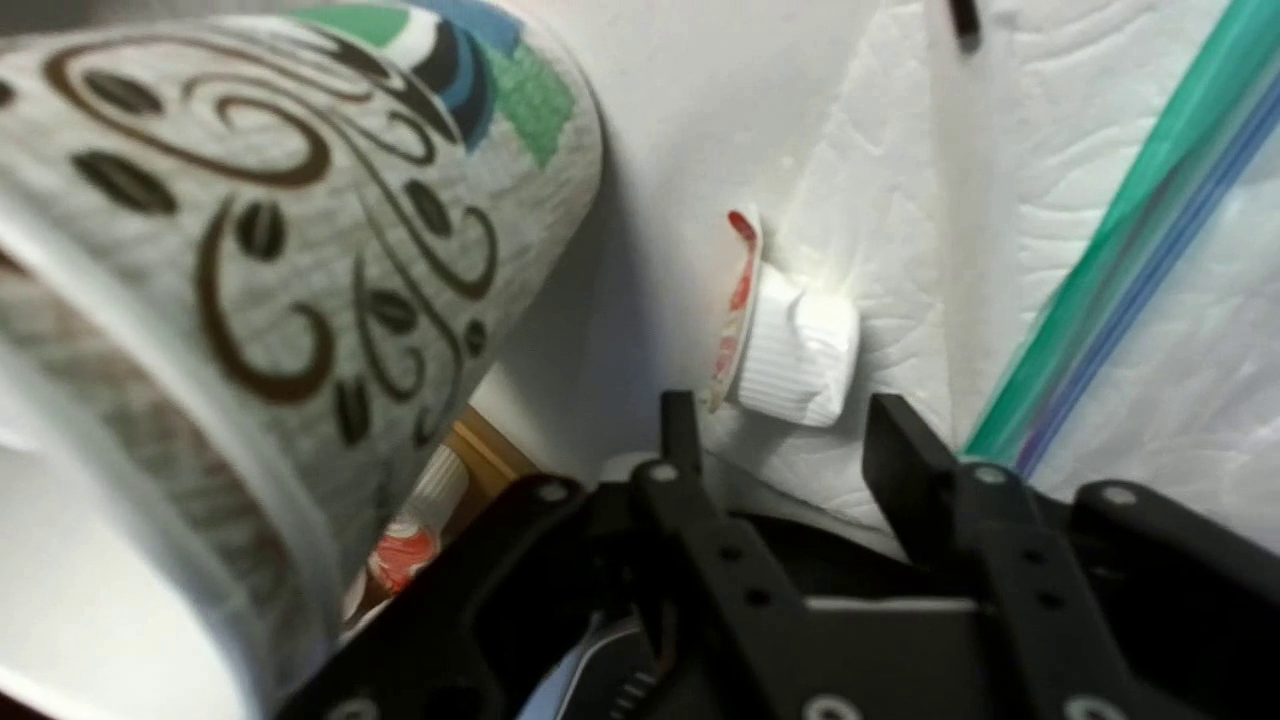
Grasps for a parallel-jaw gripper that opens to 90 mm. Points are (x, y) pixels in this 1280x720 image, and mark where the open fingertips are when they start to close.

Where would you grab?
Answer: [[722, 410], [857, 237]]

